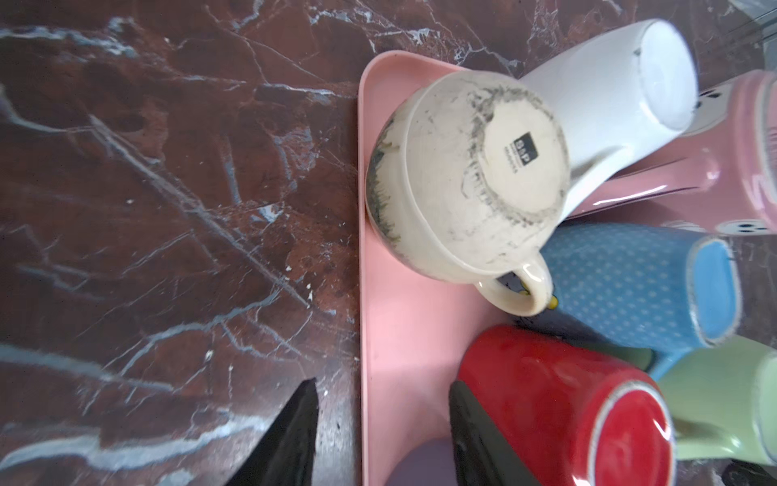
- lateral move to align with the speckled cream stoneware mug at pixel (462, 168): 0.030 metres to the right
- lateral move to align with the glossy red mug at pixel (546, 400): 0.084 metres to the right
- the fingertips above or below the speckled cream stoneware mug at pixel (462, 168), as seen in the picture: Below
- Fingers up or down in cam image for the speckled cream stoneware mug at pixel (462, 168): Up
